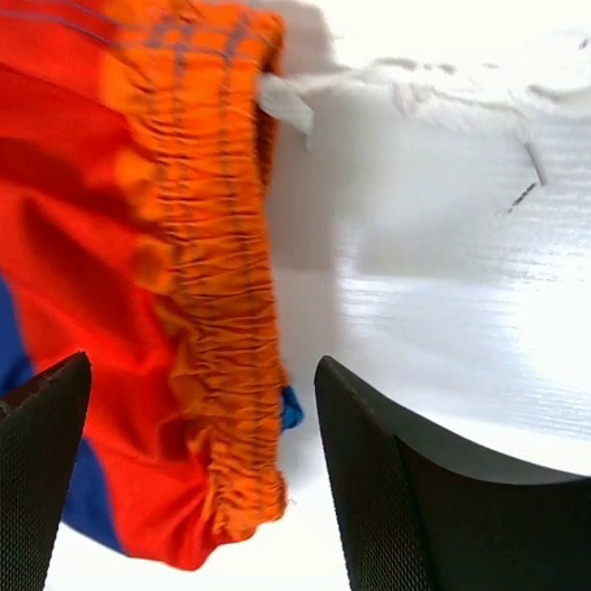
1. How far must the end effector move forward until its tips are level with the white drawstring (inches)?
1.8 inches.
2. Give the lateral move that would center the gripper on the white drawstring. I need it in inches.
Right by 3.0 inches.
